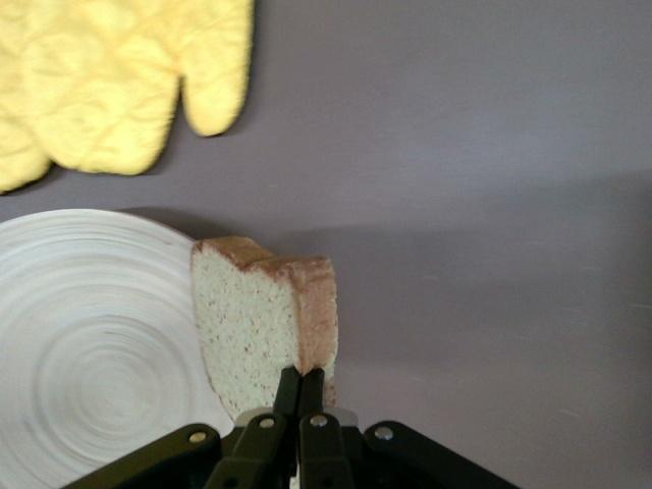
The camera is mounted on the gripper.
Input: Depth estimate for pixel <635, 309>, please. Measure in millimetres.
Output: 321 mm
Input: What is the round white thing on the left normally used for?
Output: Serving or holding food
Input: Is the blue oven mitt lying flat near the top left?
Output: The oven mitt near the top left is yellow, not blue.
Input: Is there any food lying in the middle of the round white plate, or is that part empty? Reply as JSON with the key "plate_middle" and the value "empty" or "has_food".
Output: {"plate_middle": "empty"}
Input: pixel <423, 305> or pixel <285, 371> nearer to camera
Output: Pixel <285, 371>
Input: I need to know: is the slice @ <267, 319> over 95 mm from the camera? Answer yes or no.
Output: Yes
